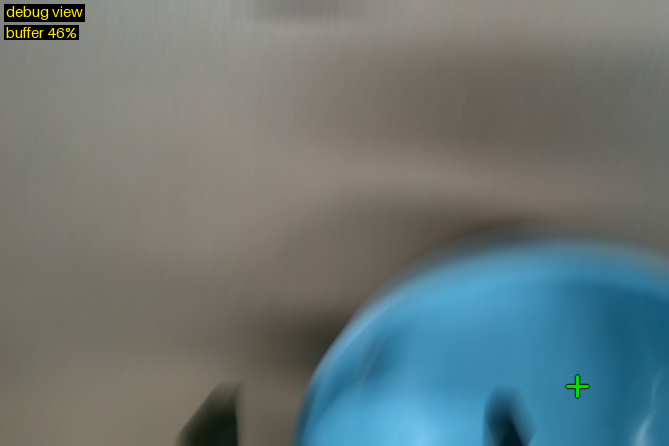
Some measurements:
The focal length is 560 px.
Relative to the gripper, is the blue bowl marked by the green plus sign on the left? No
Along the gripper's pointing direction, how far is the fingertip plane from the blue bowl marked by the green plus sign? 3.2 centimetres
